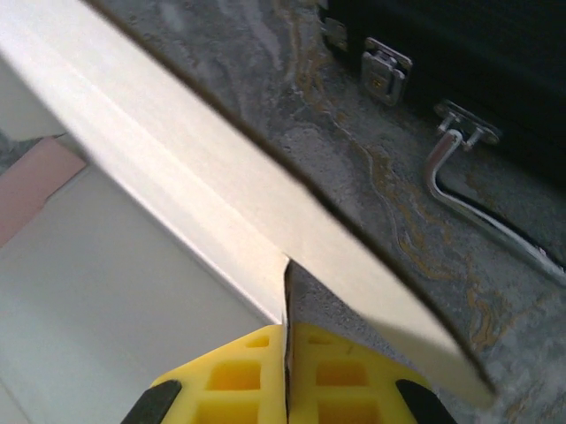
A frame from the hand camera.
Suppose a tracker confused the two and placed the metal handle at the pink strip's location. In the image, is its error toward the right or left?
left
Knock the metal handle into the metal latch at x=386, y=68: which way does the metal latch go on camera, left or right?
left
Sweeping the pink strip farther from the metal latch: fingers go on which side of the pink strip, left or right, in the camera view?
right
